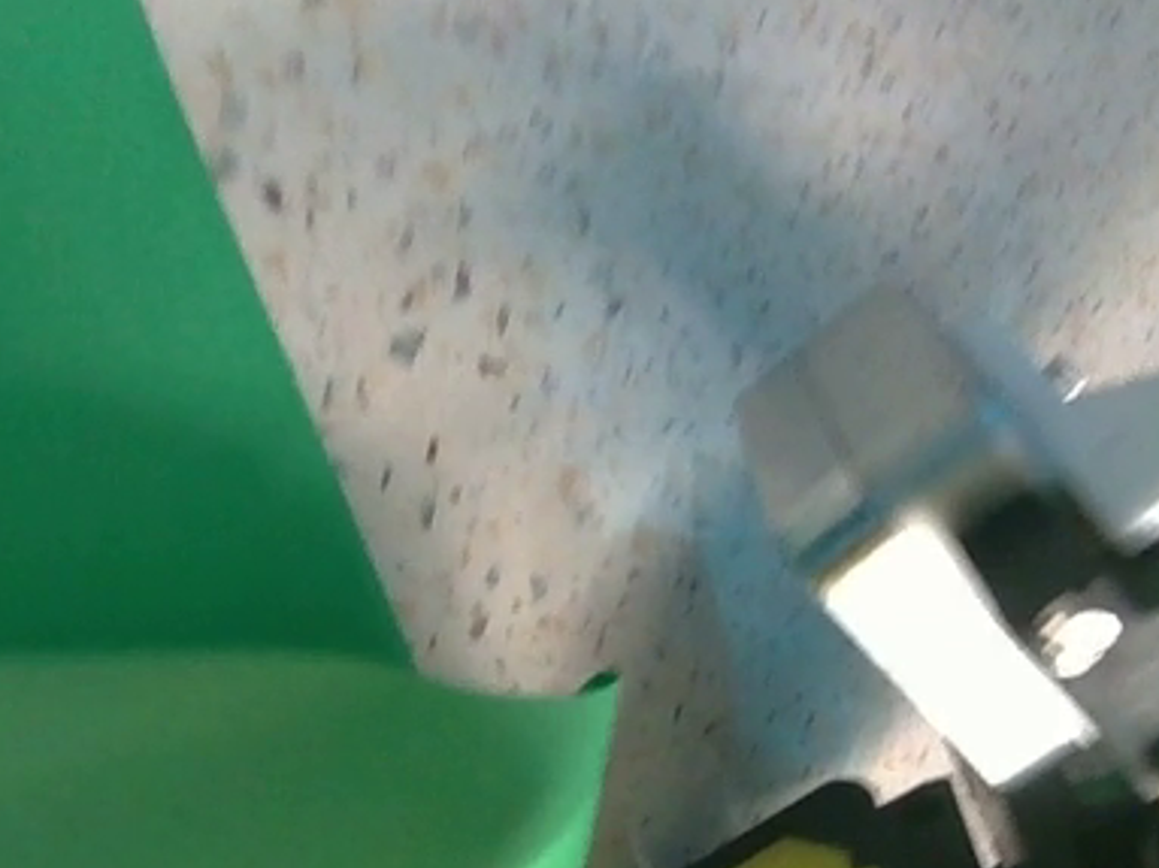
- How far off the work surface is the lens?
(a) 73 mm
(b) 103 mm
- b
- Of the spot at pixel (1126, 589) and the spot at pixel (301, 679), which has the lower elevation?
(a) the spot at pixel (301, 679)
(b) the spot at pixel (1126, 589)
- a
